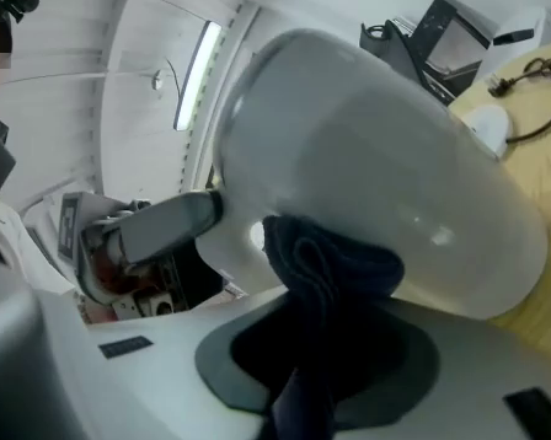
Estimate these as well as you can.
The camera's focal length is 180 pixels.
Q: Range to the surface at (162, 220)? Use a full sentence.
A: The image puts the surface at (162, 220) at a depth of 112 millimeters.
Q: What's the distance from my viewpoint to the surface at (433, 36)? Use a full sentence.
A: Looking through the camera, the surface at (433, 36) is about 430 millimeters away.
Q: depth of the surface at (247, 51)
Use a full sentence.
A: The camera sees the surface at (247, 51) at a depth of 2004 millimeters.
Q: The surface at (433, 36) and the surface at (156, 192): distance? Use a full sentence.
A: Between the surface at (433, 36) and the surface at (156, 192), the distance is 3746 millimeters.
